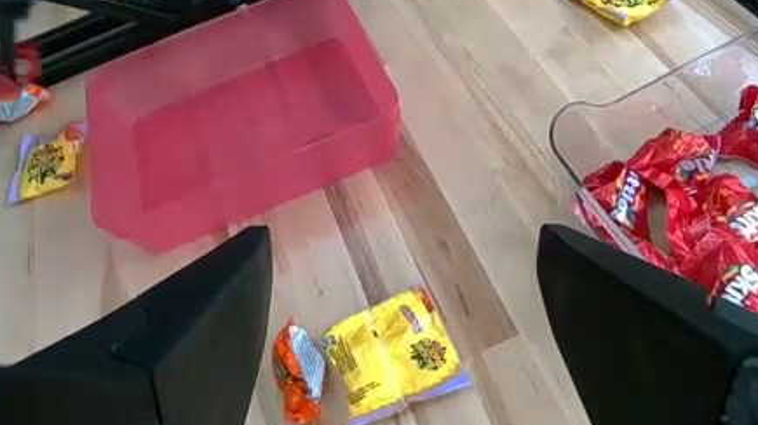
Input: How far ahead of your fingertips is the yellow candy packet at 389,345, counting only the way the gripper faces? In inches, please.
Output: 8.6
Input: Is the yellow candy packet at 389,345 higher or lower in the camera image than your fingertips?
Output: lower
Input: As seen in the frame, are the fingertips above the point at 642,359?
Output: yes
